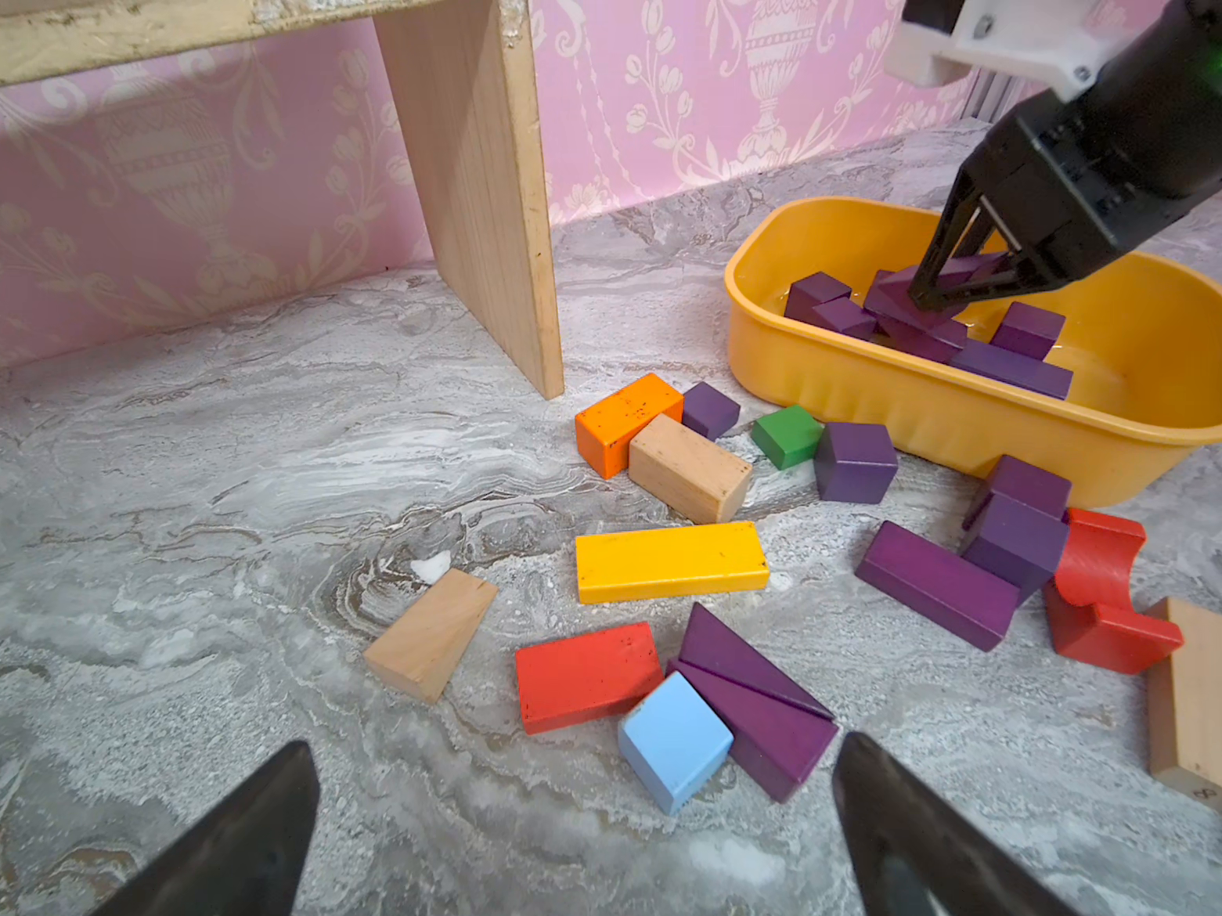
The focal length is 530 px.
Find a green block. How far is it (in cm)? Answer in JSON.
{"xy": [789, 432], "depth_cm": 30.3}
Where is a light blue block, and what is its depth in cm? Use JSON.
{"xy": [674, 735], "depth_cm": 19.0}
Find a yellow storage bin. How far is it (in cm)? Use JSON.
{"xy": [1155, 347], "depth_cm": 30.5}
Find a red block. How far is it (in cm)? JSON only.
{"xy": [585, 676], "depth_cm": 22.1}
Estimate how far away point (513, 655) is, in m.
0.244
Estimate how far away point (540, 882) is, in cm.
19.0
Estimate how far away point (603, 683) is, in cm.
21.9
